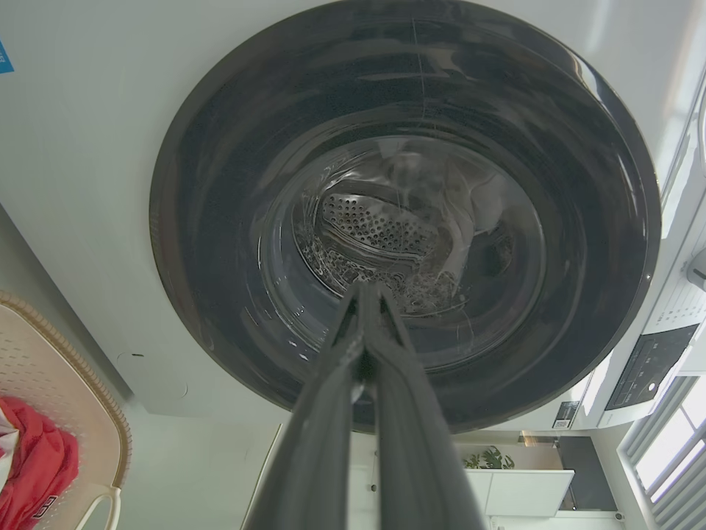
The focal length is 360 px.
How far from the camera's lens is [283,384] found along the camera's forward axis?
462mm

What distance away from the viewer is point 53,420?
0.393 m

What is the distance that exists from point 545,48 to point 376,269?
0.266 m

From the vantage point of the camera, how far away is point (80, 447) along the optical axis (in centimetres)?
40.6

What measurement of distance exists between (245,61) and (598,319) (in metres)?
0.404

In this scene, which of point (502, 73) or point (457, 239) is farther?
point (457, 239)

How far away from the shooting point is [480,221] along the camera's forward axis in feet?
1.175

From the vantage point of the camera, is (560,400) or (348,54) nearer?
(348,54)

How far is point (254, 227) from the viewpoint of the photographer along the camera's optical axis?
361mm

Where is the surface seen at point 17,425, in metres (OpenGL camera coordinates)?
(-0.365, -0.174, -0.371)

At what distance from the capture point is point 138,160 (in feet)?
1.151

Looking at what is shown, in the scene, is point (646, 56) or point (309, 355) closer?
point (646, 56)

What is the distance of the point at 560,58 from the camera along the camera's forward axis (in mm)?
264

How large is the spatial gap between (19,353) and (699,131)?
67.9 centimetres

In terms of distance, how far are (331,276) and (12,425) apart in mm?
385

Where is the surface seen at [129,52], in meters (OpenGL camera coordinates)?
(-0.188, 0.179, -0.305)

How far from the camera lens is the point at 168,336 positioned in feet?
1.557

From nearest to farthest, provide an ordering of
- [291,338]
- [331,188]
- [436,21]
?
[436,21] < [331,188] < [291,338]

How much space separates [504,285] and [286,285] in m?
0.246

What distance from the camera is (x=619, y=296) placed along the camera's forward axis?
0.332 metres

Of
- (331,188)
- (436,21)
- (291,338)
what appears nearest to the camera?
(436,21)

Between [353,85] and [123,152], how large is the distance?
0.234 m

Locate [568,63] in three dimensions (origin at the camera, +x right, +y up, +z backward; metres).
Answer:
(0.163, 0.152, -0.264)
